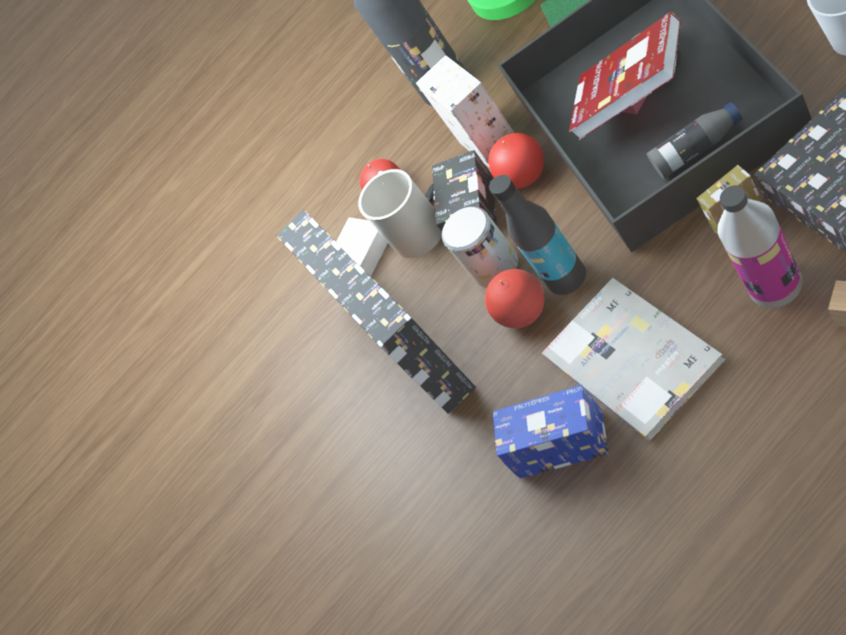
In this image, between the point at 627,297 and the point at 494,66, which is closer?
the point at 627,297

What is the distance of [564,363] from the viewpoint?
1715 mm

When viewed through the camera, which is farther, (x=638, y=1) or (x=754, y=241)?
(x=638, y=1)

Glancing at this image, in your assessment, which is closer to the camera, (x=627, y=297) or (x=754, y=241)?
(x=754, y=241)

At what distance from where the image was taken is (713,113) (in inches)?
69.99

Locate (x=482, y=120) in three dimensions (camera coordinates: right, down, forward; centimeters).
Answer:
(8.9, -29.6, 190.7)

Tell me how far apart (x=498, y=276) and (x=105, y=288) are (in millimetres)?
844

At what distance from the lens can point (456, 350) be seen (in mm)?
1834

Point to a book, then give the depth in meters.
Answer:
(626, 75), 1.807 meters

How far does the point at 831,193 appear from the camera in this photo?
1.61 meters

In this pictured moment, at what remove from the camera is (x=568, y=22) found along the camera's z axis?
1.97m

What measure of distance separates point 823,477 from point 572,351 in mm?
381

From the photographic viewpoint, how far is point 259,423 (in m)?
1.94

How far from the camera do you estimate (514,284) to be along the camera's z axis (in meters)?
1.75

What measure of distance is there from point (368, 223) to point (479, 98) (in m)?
0.27

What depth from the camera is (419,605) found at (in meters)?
1.65

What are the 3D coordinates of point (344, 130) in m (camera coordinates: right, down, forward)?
(-0.136, -0.323, 2.194)

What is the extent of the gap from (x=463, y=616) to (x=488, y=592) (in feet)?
0.15
